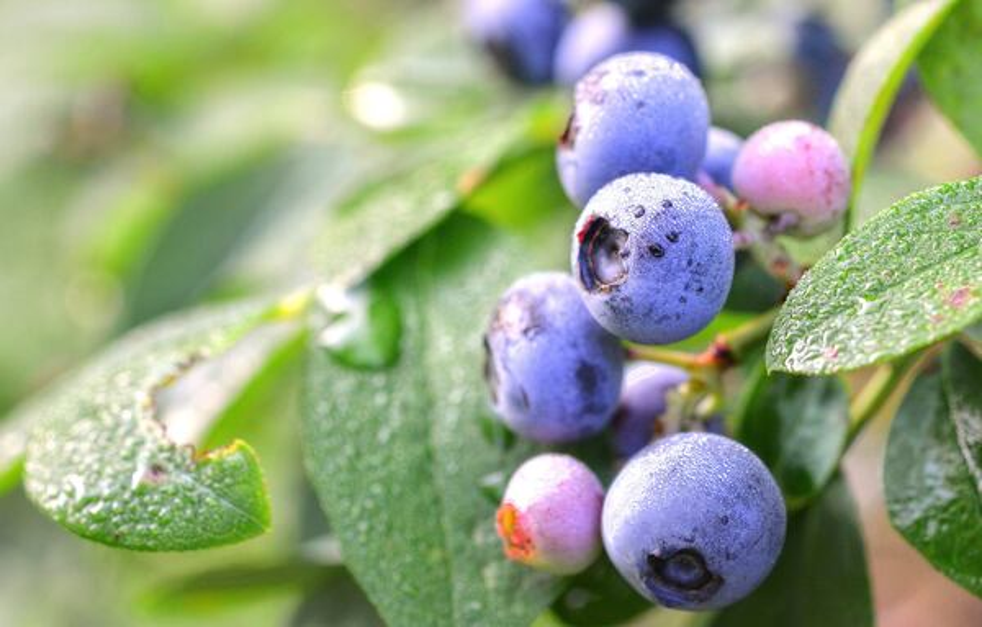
To grasp the blurred leaf located at (153,437), the gripper must open about 2.1 centimeters.
The blueberry located at (694,521) measures 1.4 centimeters across.
The estimated distance from the blueberry located at (694,521) to the pink unripe berry located at (552,514) is 1.4 centimeters.
